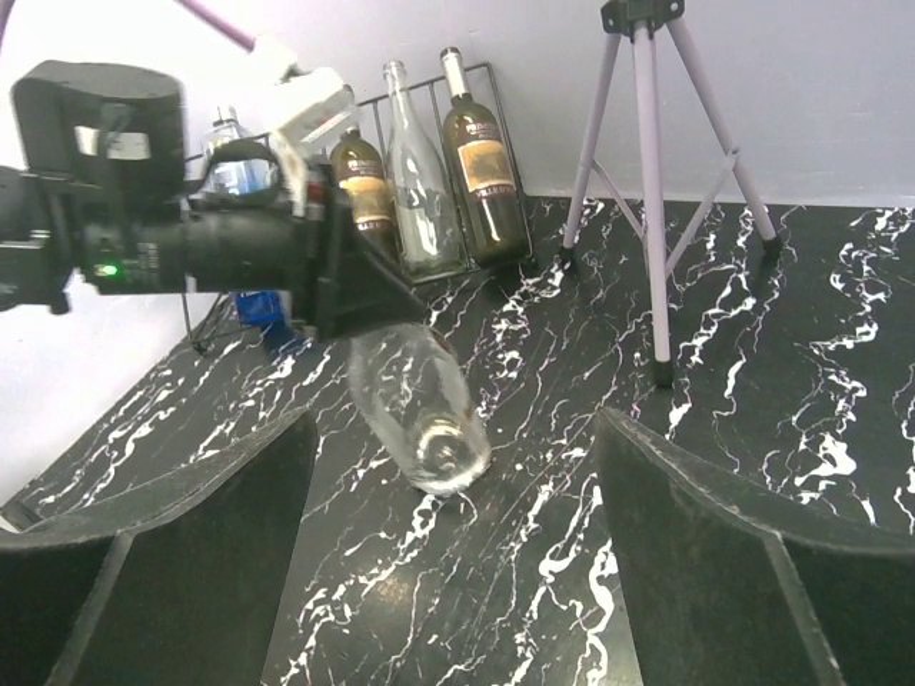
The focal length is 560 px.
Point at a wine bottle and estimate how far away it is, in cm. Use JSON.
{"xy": [426, 215], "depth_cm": 71.5}
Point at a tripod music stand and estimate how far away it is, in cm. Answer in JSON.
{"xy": [636, 20], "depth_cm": 42.0}
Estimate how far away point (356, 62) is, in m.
0.860
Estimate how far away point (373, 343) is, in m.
0.423
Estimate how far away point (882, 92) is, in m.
0.565
